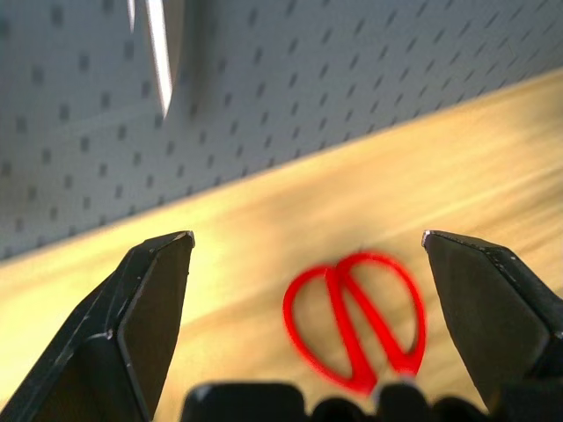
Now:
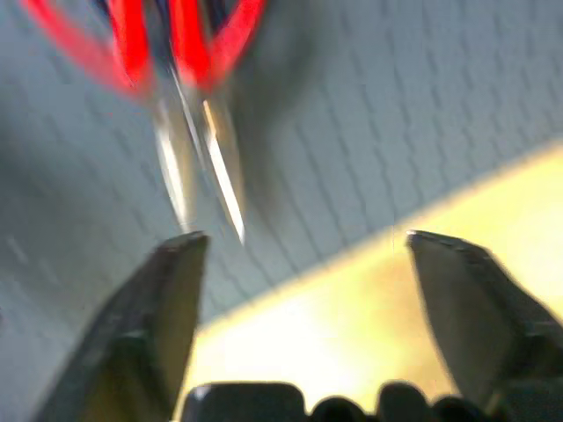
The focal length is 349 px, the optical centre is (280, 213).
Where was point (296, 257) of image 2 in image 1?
[212, 182]
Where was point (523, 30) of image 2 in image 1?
out of view
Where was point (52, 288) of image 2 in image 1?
out of view
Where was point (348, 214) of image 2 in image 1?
[273, 145]
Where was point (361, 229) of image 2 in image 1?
[282, 163]
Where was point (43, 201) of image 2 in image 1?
out of view
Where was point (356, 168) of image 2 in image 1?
[291, 97]
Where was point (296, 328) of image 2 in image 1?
[206, 254]
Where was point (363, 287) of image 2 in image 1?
[278, 220]
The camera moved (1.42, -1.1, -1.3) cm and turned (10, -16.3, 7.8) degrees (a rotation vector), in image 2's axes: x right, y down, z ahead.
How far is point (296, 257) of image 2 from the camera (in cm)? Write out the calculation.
Same point in image 1: (212, 182)
Lens distortion: small
Corrected for the turn = (212, 182) rotated by (-10, 16.3, -7.8) degrees = (313, 246)
Disparity in x = 313 - 296 = 17 px
Pixels from centre = 313 - 280 = 33 px
Depth = (focal length * move right - pixels from centre * move ahead) / disparity = (349 * 1.42 - 33 * (-1.3)) / 17 = (495.58 - (-42.9)) / 17 = 538.48 / 17 = 31.7 cm
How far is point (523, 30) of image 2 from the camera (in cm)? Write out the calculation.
Same point in image 1: out of view, so can't triangulate
Estimated depth: about 23.6 cm
